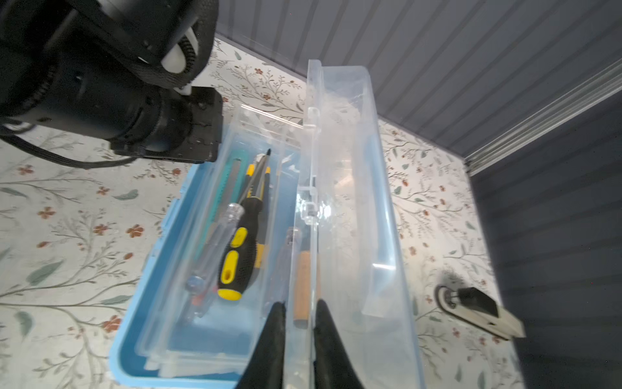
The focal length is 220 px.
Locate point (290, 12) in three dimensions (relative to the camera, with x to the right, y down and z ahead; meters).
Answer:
(-0.020, -0.365, 0.479)

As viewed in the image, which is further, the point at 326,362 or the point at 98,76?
the point at 98,76

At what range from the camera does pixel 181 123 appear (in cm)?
19.5

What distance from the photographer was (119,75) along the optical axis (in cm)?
13.3

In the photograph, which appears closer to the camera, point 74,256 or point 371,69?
point 74,256

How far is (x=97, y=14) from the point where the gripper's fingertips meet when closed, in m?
0.160

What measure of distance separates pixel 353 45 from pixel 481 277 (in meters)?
0.544

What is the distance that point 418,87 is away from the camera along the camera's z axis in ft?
1.778

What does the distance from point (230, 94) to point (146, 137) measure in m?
0.307

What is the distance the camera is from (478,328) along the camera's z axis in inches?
15.30

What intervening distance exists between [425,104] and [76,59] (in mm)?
656

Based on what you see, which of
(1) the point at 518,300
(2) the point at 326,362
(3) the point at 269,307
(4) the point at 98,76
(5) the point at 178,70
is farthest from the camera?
(1) the point at 518,300

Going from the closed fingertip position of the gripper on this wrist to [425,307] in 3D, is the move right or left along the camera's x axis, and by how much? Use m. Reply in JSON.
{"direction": "right", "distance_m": 0.216}

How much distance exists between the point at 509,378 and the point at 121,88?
2.058 feet

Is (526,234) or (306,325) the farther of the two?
(526,234)

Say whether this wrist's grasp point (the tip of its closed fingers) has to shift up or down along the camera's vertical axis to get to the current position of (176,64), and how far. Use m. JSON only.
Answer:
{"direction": "up", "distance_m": 0.127}

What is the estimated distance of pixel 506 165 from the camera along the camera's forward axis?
0.587 metres

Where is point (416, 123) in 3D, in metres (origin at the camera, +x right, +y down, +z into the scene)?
(0.333, -0.175, 0.622)

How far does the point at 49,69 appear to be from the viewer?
0.103 m

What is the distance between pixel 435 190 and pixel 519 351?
33.3 cm

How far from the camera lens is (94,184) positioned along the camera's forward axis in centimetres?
28.7

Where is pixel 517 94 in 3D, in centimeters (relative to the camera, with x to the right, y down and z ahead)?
(50.9, -20.7, 50.9)

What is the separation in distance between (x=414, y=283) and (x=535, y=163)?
444 millimetres

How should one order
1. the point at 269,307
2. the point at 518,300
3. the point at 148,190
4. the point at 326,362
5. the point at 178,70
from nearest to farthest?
the point at 326,362, the point at 178,70, the point at 269,307, the point at 148,190, the point at 518,300

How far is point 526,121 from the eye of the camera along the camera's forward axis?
1.800ft

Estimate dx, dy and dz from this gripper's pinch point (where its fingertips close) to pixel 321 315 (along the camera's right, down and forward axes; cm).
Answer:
(0.9, -0.7, -1.3)

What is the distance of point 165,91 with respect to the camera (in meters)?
0.175
